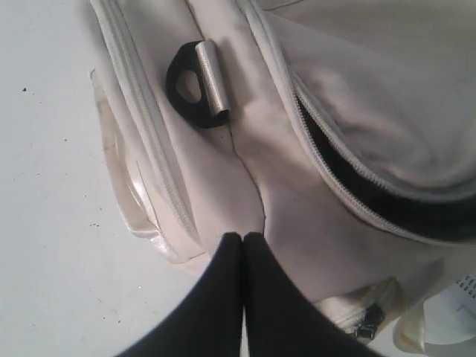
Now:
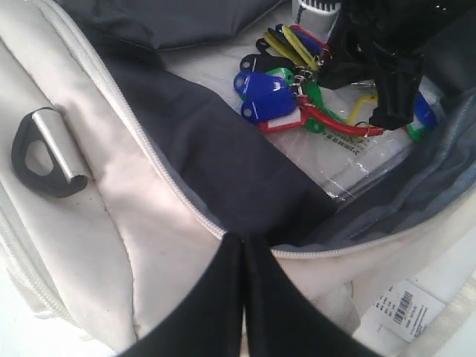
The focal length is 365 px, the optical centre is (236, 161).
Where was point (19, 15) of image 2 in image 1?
out of view
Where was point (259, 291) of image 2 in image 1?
on the gripper
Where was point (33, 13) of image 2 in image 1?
out of view
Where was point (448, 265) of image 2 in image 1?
out of view
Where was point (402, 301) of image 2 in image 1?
out of view
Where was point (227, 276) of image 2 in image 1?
on the gripper
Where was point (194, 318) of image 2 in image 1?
on the gripper
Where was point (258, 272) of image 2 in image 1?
on the gripper
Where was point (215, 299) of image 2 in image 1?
on the gripper
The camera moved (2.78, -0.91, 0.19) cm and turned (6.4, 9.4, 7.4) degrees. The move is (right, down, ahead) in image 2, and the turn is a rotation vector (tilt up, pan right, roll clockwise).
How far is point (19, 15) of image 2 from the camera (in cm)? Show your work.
Match in image 1: out of view, so can't triangulate
Depth by eye ≈ 19.9 cm
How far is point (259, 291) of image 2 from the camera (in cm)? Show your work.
Match in image 1: it moves with the camera, so can't triangulate
Depth by eye ≈ 8.1 cm
